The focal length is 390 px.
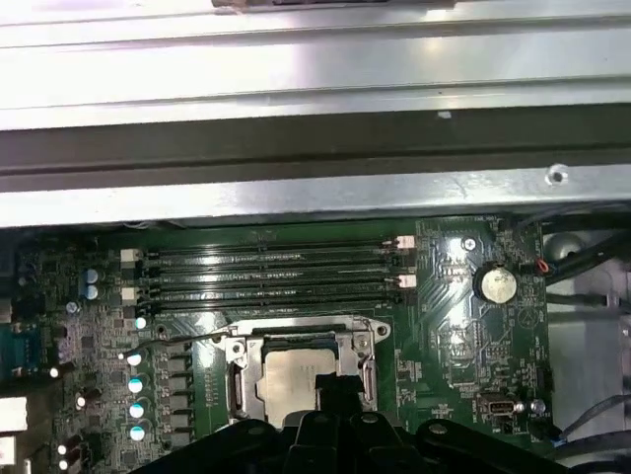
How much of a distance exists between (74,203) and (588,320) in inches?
10.98

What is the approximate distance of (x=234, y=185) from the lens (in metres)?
0.076

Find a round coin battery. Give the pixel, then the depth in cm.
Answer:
(495, 284), 22.0 cm

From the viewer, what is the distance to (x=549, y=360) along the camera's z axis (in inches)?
8.92

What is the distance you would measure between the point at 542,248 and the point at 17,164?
0.803 feet

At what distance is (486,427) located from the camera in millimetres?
225

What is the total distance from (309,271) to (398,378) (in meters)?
0.081

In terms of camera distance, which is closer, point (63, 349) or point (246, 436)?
point (246, 436)

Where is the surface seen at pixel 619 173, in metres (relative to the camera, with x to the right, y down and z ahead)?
(0.060, -0.014, 0.077)

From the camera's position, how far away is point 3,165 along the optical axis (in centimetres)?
7.5

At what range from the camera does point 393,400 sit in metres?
0.225

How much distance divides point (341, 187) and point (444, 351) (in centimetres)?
18.1

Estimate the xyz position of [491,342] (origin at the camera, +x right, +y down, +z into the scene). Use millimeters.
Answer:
(103, 58, 226)

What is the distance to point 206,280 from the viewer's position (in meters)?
0.225

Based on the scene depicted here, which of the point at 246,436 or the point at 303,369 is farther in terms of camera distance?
the point at 303,369

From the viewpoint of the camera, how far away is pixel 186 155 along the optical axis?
75 mm

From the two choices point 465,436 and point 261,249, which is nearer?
point 465,436

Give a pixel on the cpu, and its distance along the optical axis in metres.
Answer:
[297, 379], 0.217 metres

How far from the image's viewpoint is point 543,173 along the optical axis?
0.076 metres
